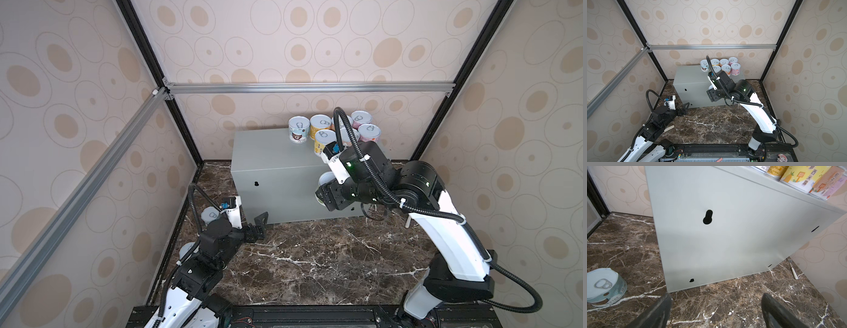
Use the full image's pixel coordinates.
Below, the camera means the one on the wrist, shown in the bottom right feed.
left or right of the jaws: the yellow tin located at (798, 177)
right
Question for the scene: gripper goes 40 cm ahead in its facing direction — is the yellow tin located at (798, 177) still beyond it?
no
